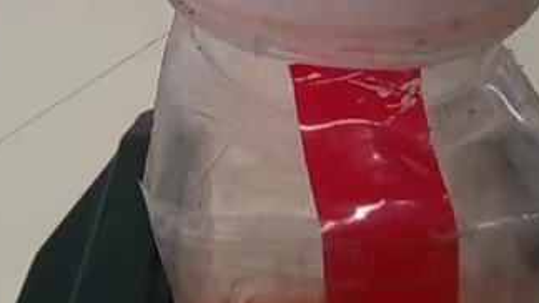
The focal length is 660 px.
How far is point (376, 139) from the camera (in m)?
0.058
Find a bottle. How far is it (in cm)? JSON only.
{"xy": [361, 183], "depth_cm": 5.7}
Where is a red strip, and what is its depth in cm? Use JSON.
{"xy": [388, 218], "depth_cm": 5.5}
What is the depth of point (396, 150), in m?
0.058
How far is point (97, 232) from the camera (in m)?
0.065
